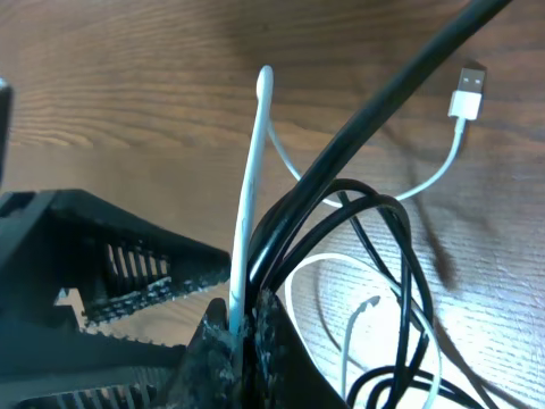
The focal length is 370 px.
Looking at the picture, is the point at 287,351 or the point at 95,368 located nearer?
the point at 287,351

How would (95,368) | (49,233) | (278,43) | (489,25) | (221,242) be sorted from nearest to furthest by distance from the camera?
(95,368) < (49,233) < (489,25) < (278,43) < (221,242)

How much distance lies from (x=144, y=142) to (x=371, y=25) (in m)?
0.247

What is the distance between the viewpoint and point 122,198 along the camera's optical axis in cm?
41.5

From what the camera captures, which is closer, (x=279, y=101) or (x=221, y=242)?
(x=279, y=101)

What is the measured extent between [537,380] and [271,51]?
0.266 meters

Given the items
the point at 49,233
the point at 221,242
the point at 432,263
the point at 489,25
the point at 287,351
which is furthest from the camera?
the point at 221,242

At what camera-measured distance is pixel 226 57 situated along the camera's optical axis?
30.6cm

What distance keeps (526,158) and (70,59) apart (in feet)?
1.576

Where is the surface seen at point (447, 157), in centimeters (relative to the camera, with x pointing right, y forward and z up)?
(10.2, 22.6, 2.8)

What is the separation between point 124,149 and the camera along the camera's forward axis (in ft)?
1.316

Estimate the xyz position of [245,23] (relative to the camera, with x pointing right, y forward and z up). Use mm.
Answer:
(-22, 291, 144)

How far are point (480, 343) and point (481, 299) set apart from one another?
0.090 feet

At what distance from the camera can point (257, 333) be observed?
0.079 m

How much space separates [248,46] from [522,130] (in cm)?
19.5

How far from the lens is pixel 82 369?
0.306ft

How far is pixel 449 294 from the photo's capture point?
0.776 feet

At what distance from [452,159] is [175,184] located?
0.243 m

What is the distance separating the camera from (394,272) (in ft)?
0.827

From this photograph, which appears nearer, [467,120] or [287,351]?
[287,351]

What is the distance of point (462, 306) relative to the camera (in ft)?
0.765

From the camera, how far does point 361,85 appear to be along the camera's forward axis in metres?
0.248

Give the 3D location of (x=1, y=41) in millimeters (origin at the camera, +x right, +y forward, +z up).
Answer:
(-438, 549, 265)
